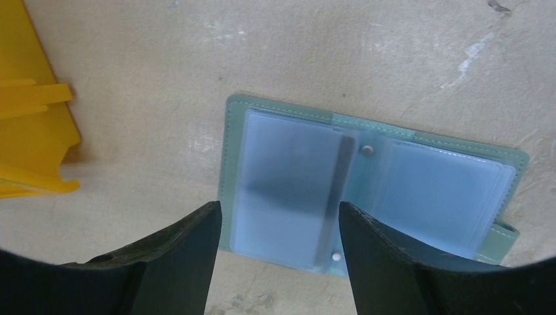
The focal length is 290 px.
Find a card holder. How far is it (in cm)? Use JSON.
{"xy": [309, 157], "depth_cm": 15.7}
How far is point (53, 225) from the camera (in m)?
0.22
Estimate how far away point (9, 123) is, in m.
0.14
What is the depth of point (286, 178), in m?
0.16
